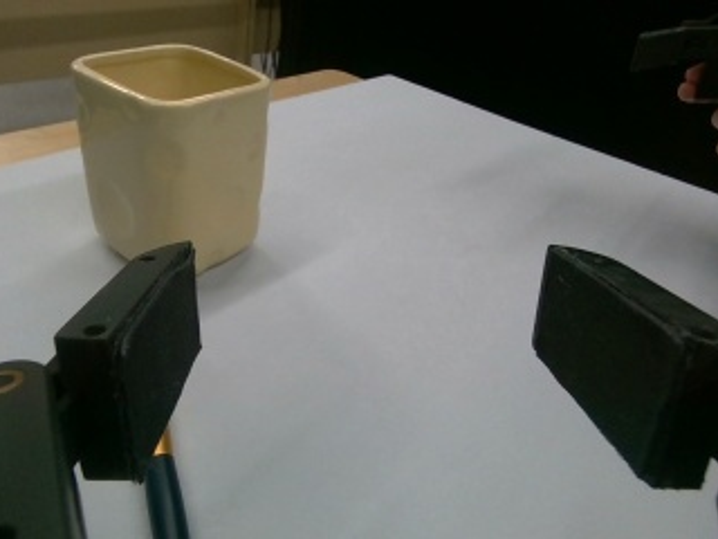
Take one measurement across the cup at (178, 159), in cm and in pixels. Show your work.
Actual size ~ 9.8 cm
Edge pixels: (84, 159), (263, 159)
Size in pixels = 263 - 84 = 179 px
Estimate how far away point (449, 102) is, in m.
0.63
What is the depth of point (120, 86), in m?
0.23
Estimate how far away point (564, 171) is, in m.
0.51
